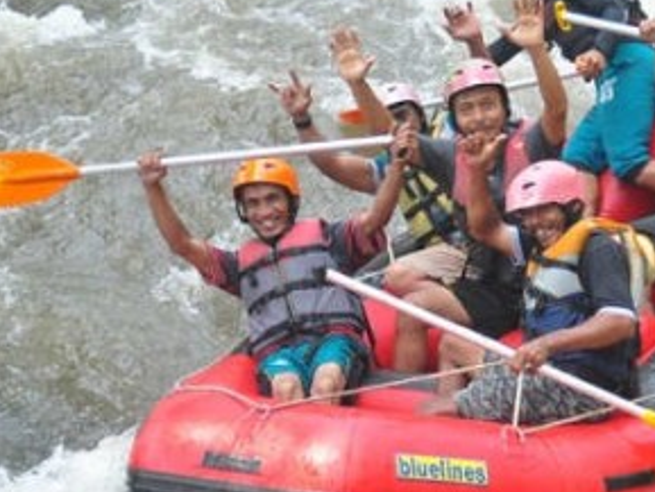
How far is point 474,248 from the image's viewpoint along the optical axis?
5210 millimetres

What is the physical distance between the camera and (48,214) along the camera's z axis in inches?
292

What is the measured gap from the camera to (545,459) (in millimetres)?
4268

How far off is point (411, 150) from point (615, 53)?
1026 mm

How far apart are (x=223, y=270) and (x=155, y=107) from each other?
327cm

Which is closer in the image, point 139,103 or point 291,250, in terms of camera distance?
point 291,250

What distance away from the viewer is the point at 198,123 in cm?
806

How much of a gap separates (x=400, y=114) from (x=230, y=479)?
1.80 m

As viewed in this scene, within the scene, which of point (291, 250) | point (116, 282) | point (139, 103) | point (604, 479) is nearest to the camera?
point (604, 479)

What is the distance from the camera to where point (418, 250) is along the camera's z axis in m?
5.53

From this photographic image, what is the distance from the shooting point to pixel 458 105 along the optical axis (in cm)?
503

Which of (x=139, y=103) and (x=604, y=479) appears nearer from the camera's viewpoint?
(x=604, y=479)

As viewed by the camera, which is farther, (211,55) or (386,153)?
(211,55)

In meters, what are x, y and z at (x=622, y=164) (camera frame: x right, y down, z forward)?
(1.11, -0.31, 5.51)

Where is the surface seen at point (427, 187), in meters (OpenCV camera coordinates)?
(0.37, -0.22, 5.40)

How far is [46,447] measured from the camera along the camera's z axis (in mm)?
5756

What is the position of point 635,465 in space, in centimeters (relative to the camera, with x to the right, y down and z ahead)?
(92, 65, 434)

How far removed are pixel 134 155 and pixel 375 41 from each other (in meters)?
1.77

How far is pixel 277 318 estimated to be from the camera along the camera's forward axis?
500 centimetres

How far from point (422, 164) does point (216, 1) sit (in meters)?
4.57

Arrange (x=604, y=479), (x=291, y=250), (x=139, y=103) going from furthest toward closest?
(x=139, y=103) > (x=291, y=250) > (x=604, y=479)

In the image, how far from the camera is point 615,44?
5.58 metres

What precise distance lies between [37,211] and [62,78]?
57.9 inches
